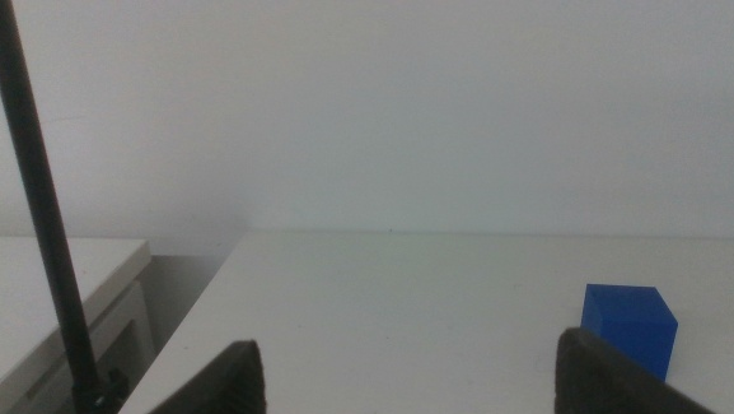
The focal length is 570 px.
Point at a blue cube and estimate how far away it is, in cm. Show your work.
Position in the image: (627, 314)
Edge pixels: (586, 286), (672, 343)
Apparent size = sqrt((672 - 586)^2 + (343 - 286)^2) = 103 px
True size ≈ 7.0 cm
Depth = focal length * true size / apparent size = 570 * 7.0 / 103 = 38.7 cm
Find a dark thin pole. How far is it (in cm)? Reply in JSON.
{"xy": [5, 40], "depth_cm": 38.9}
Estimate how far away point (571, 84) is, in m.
0.591
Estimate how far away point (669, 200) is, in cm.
63.2
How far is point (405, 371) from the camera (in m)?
0.436
